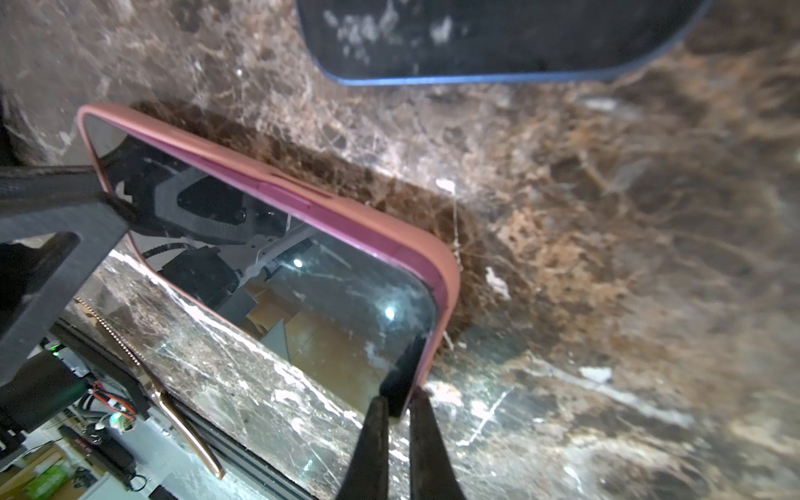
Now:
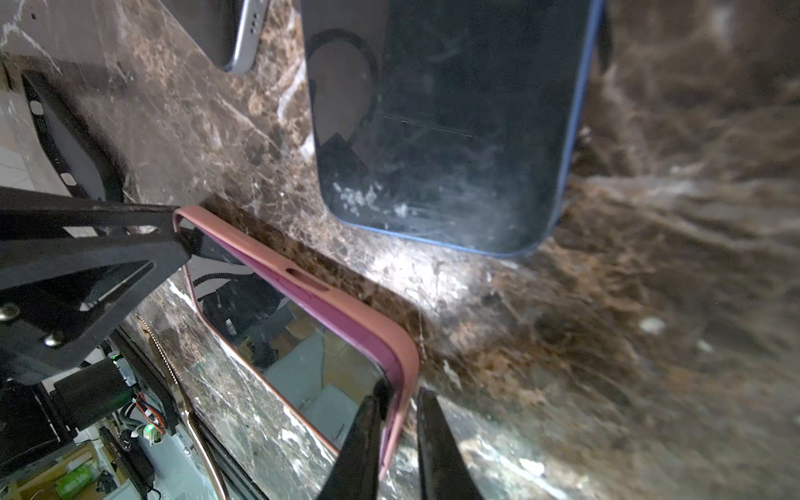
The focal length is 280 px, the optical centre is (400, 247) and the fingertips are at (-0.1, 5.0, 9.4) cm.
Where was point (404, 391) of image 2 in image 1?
[446, 311]
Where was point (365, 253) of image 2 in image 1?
[374, 138]
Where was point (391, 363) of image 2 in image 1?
[436, 280]
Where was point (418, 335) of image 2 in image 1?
[451, 241]
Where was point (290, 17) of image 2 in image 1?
out of view
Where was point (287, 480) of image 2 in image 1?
[287, 441]
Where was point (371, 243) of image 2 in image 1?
[383, 120]
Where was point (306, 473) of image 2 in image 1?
[309, 430]
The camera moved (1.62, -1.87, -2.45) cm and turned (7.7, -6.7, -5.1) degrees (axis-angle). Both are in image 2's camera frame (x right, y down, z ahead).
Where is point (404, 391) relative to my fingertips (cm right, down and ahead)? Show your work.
Same point in image 1: (446, 311)
Lens distortion: small
With the camera's turn undone = (446, 311) rotated by (-7.7, 6.7, 5.1) degrees = (475, 360)
Parallax in x = 475 − 404 = 71 px
Pixels from centre = 475 − 400 = 75 px
Depth = (focal length × move right − pixels from centre × move ahead) / parallax = (280 × 1.62 − 75 × (-2.45)) / 71 = (453.6 − (-183.75)) / 71 = 637.35 / 71 = 9.0 cm
Right of the camera ≈ 0.1 cm
Down from the camera ≈ 4.3 cm
From the fingertips = (right, down, depth) − fingertips = (0.1, 4.3, 9.0) − (-0.1, 5.0, 9.4) = (0.2, -0.7, -0.4) cm
Between the fingers? yes
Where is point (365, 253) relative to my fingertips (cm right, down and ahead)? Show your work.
Same point in image 1: (374, 138)
Lens distortion: small
With the camera's turn undone = (374, 138) rotated by (-7.7, 6.7, 5.1) degrees = (415, 179)
Parallax in y = 179 − 253 = -74 px
Pixels from centre = 179 − 247 = -68 px
Depth = (focal length × move down − pixels from centre × move ahead) / parallax = (280 × (-1.87) − (-68) × (-2.45)) / (-74) = (-523.6 − 166.6) / (-74) = -690.2 / (-74) = 9.3 cm
Right of the camera = (x − centre x) × depth / focal length = (365 − 400) × 9.3 / 280 = -1.2 cm
Down from the camera = (y − centre y) × depth / focal length = (253 − 247) × 9.3 / 280 = 0.2 cm
From the fingertips = (right, down, depth) − fingertips = (-1.2, 0.2, 9.3) − (-0.1, 5.0, 9.4) = (-1.1, -4.8, -0.1) cm
Between the fingers? no
